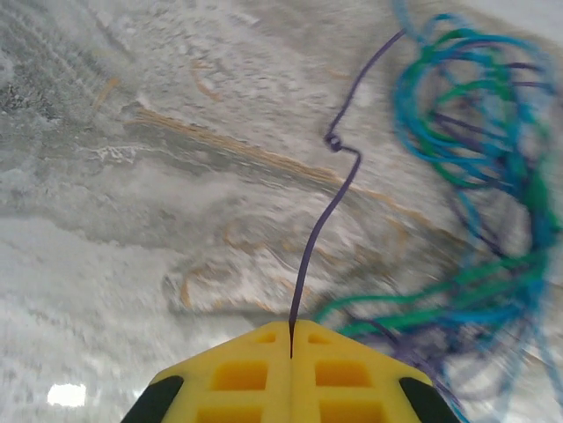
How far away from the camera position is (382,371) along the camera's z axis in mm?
65

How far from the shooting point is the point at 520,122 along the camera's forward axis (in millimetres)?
160

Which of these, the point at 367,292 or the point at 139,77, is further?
the point at 367,292

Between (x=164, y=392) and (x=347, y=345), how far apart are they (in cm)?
3.8

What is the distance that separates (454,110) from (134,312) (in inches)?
6.17

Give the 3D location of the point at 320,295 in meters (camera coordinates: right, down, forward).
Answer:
(0.014, 0.034, 0.142)

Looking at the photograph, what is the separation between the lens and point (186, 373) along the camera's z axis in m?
0.07

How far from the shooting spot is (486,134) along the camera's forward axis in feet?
0.52

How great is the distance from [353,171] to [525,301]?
0.11 meters

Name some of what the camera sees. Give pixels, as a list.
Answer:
- dark cable (341, 191)

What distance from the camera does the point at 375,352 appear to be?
7.3 centimetres

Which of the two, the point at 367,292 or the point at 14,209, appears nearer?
the point at 14,209

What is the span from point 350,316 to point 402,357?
0.109 feet

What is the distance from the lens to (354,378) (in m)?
0.07

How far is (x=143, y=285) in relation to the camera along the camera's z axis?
0.12 m

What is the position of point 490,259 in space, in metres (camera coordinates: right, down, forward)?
(0.099, 0.023, 0.166)

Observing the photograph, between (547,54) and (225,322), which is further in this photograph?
(547,54)

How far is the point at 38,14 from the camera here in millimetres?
109
